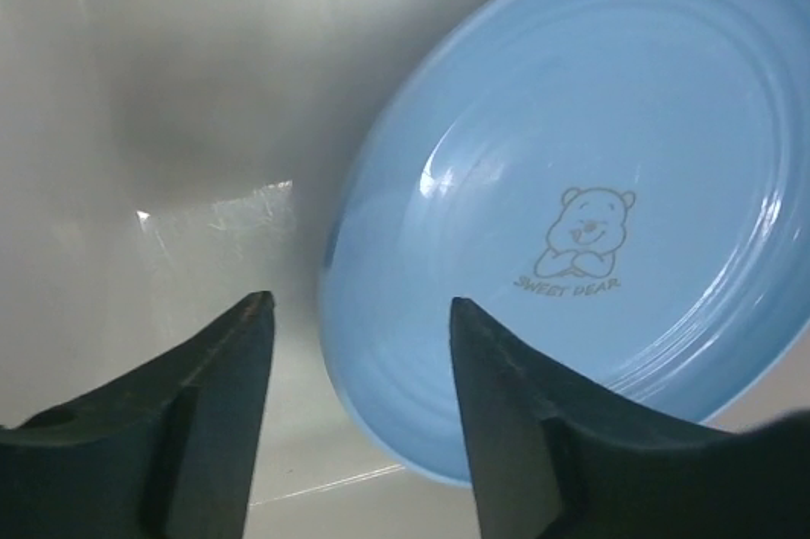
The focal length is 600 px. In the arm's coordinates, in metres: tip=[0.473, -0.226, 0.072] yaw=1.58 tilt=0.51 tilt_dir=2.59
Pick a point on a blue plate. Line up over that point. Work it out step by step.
Blue plate: at (623, 160)
Spot straight below the gripper: (323, 237)
Gap right in the image ≈ 0.102 m
Gap up in the image ≈ 0.018 m
Image right, in the arm's axes = (cos(yaw), sin(yaw)) = (cos(1.58), sin(1.58)) = (-0.009, 1.000)
Image up, in the arm's axes = (-sin(yaw), cos(yaw)) = (-1.000, -0.009)
Move = gap right · image right + gap up · image up = 0.102 · (-0.009, 1.000) + 0.018 · (-1.000, -0.009) = (-0.019, 0.102) m
Target = tip + move = (0.473, -0.226) + (-0.019, 0.102) = (0.454, -0.124) m
Distance to move = √((-0.019)² + 0.102²) = 0.104 m
Lined up to begin with (within 0.02 m)? 0.104 ≥ 0.02, so no
